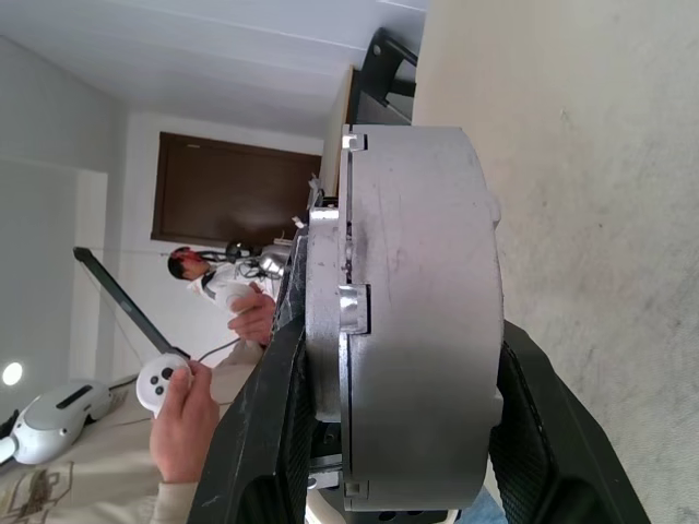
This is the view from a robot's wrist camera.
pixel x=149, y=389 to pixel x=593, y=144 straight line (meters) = 0.497
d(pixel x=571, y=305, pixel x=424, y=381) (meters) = 0.198
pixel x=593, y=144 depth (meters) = 0.233
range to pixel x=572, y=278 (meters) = 0.237
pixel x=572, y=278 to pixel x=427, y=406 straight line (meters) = 0.200
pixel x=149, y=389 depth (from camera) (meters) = 0.496
